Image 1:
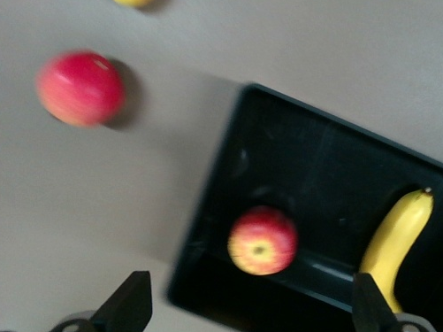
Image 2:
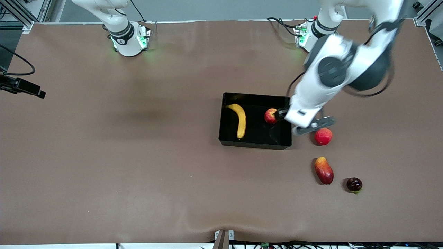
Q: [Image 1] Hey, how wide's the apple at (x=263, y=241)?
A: 7.5cm
